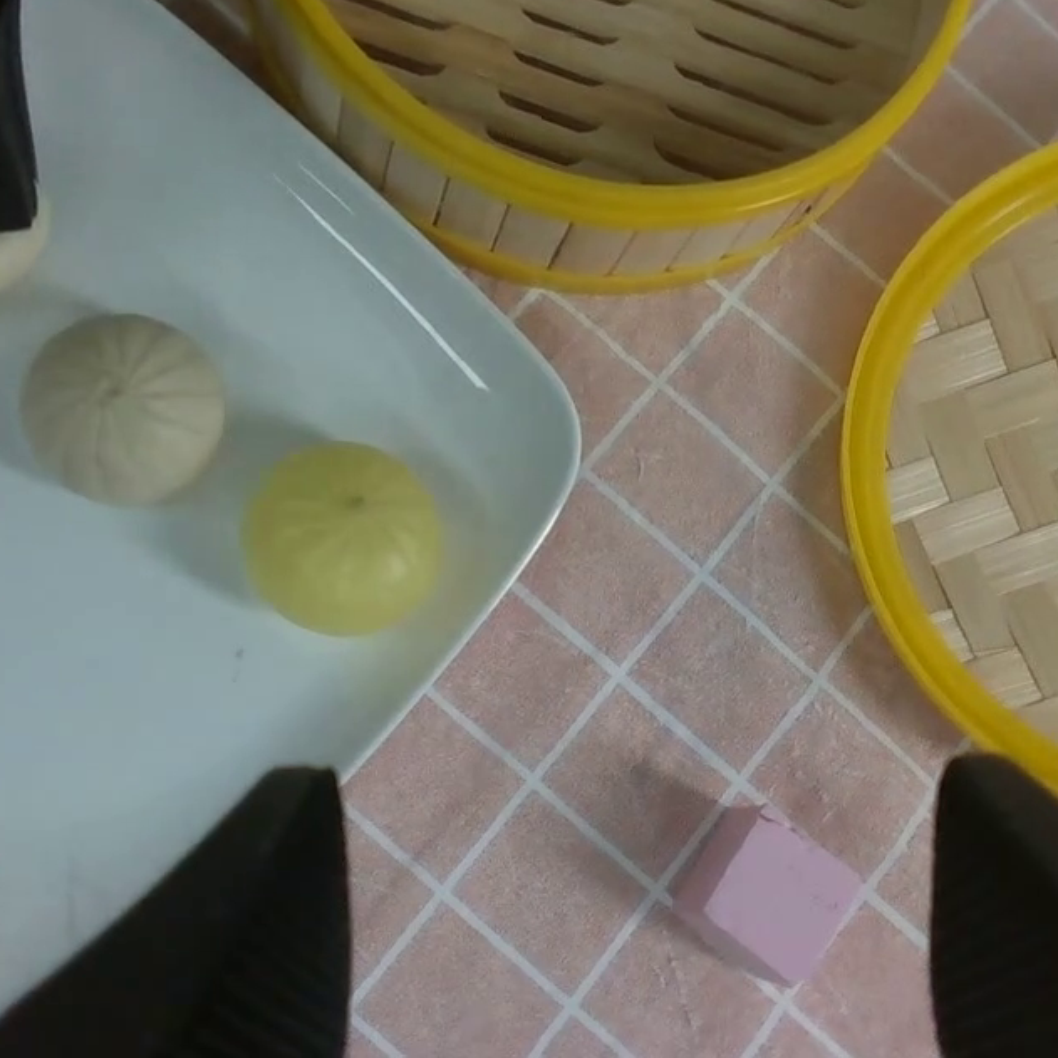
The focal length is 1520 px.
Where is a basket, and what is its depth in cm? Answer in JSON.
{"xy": [604, 41], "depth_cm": 47.5}
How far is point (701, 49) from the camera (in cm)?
47.7
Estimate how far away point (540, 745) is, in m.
0.447
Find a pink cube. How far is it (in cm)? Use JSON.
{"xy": [768, 887], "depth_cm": 41.5}
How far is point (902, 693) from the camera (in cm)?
47.4
